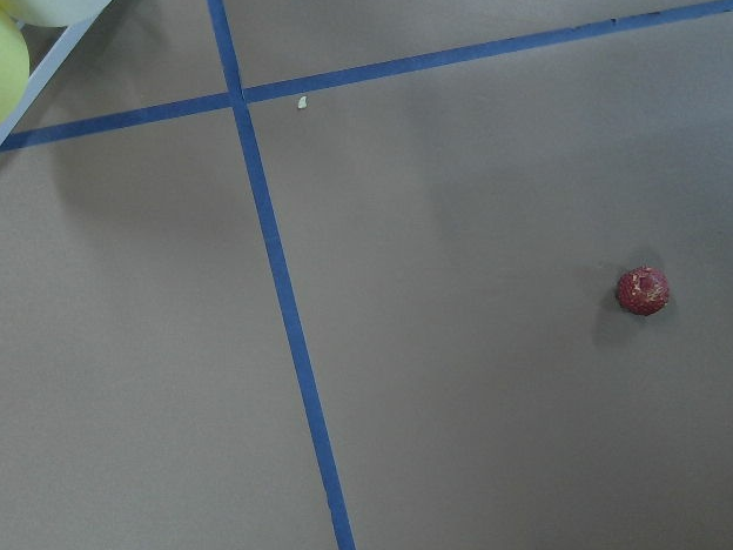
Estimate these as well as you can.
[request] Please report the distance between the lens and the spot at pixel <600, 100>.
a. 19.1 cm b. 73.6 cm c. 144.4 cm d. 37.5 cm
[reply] d. 37.5 cm
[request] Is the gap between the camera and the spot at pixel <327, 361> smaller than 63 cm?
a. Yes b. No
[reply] a. Yes
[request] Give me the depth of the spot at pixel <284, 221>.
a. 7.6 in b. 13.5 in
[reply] b. 13.5 in
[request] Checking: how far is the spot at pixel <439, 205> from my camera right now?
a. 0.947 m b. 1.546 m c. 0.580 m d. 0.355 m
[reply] d. 0.355 m
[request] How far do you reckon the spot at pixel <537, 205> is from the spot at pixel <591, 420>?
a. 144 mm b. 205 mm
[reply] a. 144 mm
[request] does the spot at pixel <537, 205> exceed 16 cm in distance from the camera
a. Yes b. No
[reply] a. Yes
